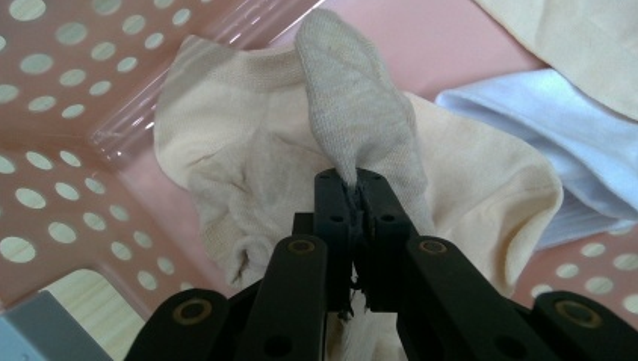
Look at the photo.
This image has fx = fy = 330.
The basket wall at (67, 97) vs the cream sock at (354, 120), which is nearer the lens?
The cream sock.
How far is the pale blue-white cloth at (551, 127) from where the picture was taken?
Around 13.5 cm.
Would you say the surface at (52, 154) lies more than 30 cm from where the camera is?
No.
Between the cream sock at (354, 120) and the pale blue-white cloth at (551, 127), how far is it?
Around 9.1 cm.
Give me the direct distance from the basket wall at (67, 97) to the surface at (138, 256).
Around 6.8 cm.
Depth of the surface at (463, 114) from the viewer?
Around 14.3 cm.
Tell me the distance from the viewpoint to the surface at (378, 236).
Around 8.0 cm.
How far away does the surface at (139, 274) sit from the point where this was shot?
Around 12.6 cm.
